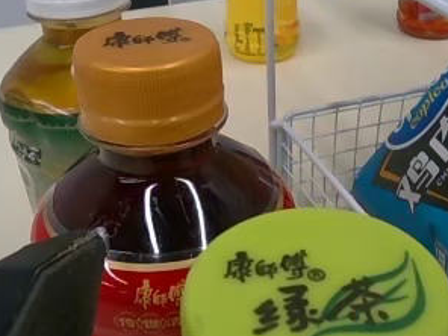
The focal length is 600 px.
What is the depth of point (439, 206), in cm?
23.4
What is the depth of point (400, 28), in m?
0.533
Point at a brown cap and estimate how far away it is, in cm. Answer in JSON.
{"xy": [146, 71], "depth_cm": 11.2}
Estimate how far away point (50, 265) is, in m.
0.078
